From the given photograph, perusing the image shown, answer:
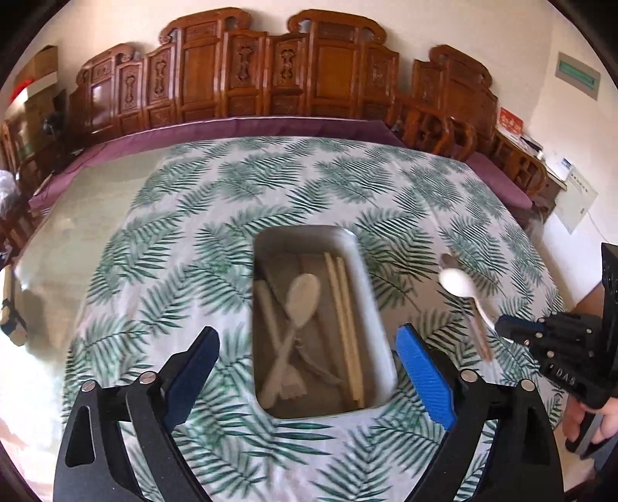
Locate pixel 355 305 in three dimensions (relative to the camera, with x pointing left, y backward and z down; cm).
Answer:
(-5.7, -28.1, 5.2)

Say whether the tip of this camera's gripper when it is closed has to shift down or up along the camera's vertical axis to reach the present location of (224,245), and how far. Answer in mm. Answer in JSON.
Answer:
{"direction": "up", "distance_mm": 59}

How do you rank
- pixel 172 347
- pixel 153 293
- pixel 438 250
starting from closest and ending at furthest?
pixel 172 347 → pixel 153 293 → pixel 438 250

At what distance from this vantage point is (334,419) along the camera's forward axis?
19.8 centimetres

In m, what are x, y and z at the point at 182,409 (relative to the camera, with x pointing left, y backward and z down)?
(0.049, -0.069, 0.056)

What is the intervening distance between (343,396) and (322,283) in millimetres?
139

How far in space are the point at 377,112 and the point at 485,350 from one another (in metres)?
1.261

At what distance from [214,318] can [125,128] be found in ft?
4.814

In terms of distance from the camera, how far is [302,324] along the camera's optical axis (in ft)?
0.842

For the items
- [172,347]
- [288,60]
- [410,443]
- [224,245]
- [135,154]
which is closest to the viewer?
[410,443]

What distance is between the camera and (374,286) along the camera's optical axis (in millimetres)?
305

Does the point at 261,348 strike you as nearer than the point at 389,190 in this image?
Yes

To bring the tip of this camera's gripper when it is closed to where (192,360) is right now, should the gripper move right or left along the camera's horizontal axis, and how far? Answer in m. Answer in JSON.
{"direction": "left", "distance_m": 0.049}

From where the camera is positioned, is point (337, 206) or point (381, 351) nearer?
point (381, 351)

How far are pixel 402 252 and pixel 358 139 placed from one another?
745 mm

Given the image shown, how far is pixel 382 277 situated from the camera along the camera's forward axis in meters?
0.315

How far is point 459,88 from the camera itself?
0.933 metres

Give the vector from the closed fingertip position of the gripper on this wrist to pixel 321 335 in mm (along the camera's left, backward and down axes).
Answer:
(-15, -124, 46)

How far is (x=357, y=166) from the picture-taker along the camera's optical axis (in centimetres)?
50.9

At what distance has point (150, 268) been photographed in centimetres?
28.6

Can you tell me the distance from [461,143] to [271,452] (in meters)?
1.105

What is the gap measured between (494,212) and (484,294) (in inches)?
13.06

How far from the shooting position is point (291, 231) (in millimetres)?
287

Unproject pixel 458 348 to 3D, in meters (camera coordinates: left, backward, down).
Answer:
(-0.197, -0.252, 0.113)

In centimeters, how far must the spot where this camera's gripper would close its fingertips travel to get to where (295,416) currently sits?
13.4

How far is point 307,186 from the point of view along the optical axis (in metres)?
0.434

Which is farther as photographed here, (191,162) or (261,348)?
(191,162)
